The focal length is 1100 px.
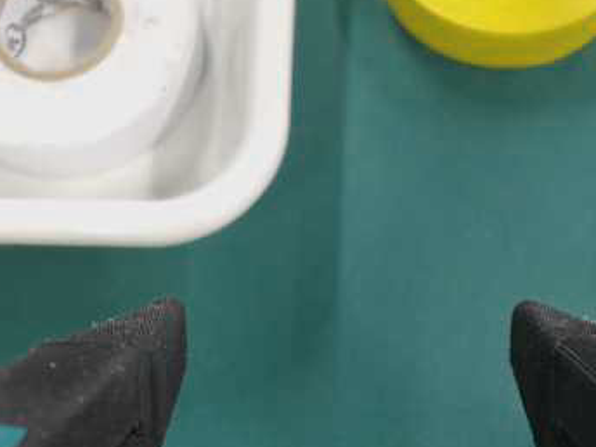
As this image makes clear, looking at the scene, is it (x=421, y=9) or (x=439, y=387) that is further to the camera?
(x=421, y=9)

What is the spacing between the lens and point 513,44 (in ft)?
0.91

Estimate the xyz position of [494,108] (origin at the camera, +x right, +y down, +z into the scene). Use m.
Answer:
(0.050, -0.029, 0.282)

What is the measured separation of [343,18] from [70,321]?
4.20 inches

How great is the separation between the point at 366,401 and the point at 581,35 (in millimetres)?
108

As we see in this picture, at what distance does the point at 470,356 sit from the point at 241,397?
0.05 m

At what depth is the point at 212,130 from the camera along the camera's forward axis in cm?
28.3

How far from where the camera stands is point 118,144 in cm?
27.5

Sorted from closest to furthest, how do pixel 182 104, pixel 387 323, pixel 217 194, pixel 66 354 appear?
1. pixel 66 354
2. pixel 217 194
3. pixel 387 323
4. pixel 182 104

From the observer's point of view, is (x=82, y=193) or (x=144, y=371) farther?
(x=82, y=193)

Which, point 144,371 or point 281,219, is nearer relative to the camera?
point 144,371

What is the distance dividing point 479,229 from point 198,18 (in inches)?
3.49

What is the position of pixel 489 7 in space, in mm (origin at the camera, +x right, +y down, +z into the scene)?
(47, -53, 275)

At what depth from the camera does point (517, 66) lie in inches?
11.22

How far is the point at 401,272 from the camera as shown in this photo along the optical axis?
26.5 centimetres

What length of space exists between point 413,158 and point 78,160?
0.08 m

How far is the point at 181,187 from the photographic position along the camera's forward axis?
28.0cm

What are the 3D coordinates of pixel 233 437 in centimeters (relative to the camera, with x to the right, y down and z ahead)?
(-1.5, 4.9, 25.1)

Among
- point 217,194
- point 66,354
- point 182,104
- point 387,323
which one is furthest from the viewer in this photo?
point 182,104

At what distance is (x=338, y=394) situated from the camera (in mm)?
254

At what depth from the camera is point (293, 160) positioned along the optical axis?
10.97 inches

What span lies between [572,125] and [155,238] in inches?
4.39

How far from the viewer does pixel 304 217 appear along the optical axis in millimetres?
272
